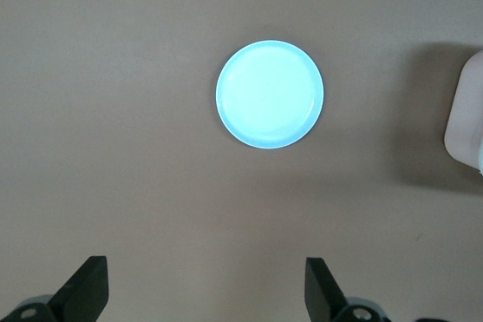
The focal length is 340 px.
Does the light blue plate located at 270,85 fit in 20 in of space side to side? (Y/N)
Y

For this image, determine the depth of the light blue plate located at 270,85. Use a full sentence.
Along the camera's viewing axis, the light blue plate located at 270,85 is 0.590 m out.

